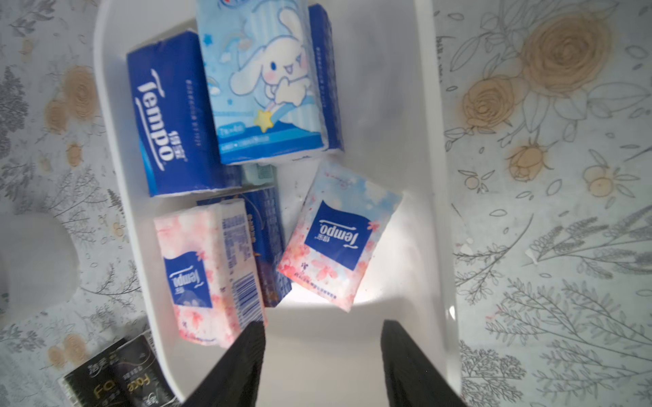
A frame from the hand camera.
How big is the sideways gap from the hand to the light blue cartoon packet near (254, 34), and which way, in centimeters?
Left: 3.0 cm
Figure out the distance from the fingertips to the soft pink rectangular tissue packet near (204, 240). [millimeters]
Approximately 72 mm
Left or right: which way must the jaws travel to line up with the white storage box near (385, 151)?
Right
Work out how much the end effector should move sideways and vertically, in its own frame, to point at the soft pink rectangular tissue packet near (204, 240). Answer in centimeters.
Left: 6.1 cm and up: 2.0 cm
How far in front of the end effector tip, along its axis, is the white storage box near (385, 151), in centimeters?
Approximately 8.5 cm
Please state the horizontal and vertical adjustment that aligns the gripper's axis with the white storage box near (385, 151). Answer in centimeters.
Right: 4.0 cm and up: 4.9 cm
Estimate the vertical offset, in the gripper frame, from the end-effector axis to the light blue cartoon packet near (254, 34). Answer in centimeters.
Up: 10.4 cm
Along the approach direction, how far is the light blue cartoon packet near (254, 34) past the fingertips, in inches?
Approximately 2.1 in
